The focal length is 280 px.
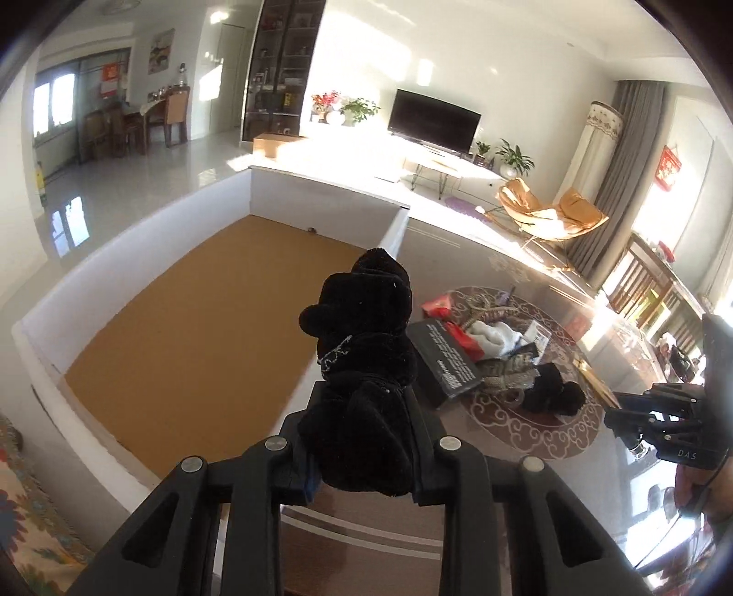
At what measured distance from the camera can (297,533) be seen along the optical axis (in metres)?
0.186

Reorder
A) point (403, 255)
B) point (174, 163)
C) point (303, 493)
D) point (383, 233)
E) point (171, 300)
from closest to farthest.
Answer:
1. point (303, 493)
2. point (171, 300)
3. point (383, 233)
4. point (403, 255)
5. point (174, 163)

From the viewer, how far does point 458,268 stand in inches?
21.23

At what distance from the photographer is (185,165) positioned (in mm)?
2336

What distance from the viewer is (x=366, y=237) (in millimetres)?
453

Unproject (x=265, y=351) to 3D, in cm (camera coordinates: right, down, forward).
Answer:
(-10.6, 3.8, 30.7)

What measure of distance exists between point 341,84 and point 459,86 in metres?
1.246

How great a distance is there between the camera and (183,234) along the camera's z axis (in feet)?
1.174

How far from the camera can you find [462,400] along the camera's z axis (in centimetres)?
31.8

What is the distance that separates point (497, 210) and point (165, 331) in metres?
2.469

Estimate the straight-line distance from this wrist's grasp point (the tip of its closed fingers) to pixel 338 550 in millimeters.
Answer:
173

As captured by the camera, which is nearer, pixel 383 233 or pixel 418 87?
pixel 383 233

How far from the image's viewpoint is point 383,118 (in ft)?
7.938

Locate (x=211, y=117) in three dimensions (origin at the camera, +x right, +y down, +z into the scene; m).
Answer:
(-2.179, -2.986, 2.974)

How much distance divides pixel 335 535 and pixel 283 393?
0.495ft

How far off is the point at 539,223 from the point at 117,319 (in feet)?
7.173

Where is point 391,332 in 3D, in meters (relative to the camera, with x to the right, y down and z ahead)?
(0.013, 0.006, 0.115)

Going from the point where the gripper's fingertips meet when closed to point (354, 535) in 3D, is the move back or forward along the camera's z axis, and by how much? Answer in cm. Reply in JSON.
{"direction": "forward", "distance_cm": 6.3}

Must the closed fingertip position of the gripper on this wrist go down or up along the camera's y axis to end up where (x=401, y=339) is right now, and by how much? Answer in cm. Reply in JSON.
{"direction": "up", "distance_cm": 2.6}

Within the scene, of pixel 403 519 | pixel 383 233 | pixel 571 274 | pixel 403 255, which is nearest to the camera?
pixel 403 519

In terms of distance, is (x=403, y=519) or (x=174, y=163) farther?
(x=174, y=163)

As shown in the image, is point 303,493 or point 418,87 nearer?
point 303,493

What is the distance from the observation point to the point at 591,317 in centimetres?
55.0

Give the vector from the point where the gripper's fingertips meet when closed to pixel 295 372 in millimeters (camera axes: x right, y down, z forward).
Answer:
(-68, 24, 165)

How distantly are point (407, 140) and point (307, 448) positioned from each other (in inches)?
120.96

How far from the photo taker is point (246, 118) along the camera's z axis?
2601 mm

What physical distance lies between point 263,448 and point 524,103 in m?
3.297
